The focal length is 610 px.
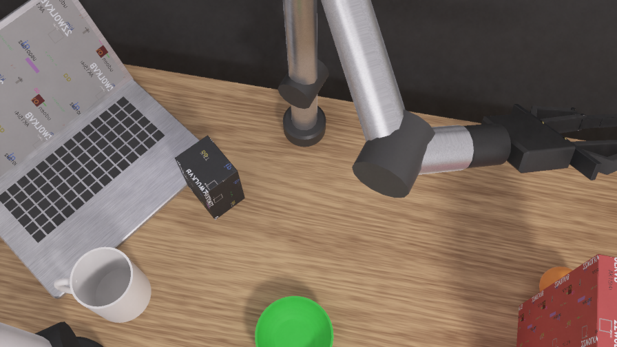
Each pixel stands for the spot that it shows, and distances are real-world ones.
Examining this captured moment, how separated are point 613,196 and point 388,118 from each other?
643mm

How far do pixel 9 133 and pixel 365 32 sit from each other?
696 millimetres

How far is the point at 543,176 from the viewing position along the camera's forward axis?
101.0 cm

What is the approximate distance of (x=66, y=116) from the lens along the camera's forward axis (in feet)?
3.359

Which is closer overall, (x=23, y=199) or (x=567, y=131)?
(x=567, y=131)

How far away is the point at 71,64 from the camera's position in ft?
3.264

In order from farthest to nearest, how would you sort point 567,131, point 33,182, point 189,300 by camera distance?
point 33,182 > point 189,300 > point 567,131

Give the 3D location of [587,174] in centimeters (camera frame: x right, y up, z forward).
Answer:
(26.0, -0.1, 56.4)

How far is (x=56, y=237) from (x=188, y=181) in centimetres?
22.7

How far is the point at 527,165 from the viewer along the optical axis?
56.1 centimetres

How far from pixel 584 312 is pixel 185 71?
0.903 metres

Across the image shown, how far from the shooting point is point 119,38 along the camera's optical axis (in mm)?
1208

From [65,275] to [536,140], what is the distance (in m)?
0.715

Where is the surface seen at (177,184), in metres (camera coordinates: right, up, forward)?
(-0.215, -0.018, 0.993)

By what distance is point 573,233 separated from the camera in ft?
3.179

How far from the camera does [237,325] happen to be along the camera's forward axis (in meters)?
0.912

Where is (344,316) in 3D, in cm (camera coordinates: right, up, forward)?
(5.5, -21.6, 91.7)

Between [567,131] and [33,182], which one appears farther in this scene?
[33,182]

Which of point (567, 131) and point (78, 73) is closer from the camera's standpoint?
point (567, 131)

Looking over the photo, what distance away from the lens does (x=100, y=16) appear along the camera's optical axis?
1.149 m

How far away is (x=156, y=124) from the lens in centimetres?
103.9

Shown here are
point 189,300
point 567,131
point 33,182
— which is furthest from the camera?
point 33,182

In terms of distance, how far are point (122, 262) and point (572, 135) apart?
884 mm
